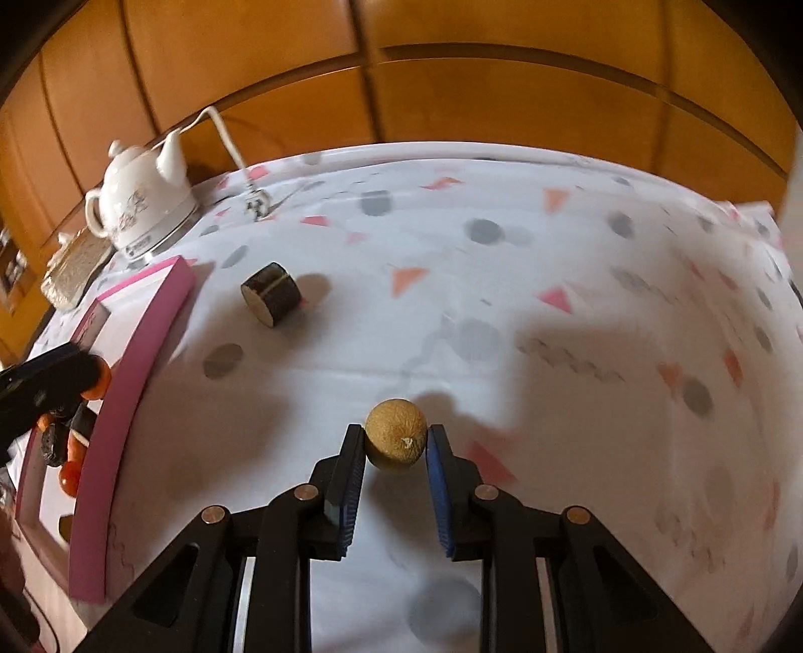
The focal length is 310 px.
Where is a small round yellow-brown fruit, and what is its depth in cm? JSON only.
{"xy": [394, 425], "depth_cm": 11.2}
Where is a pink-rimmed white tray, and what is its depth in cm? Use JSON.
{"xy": [135, 341], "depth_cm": 16.8}
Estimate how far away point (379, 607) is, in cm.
9.3
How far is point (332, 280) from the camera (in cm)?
21.7
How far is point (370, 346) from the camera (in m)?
0.18
